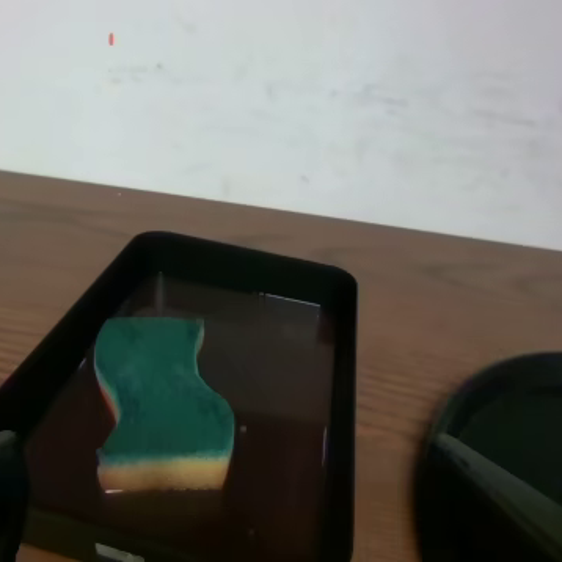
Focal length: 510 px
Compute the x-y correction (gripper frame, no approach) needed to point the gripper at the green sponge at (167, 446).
30 mm to the left, 119 mm down
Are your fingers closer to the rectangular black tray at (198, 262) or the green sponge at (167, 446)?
the green sponge
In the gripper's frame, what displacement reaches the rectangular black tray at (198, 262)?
24 mm to the left, 110 mm down, 336 mm forward
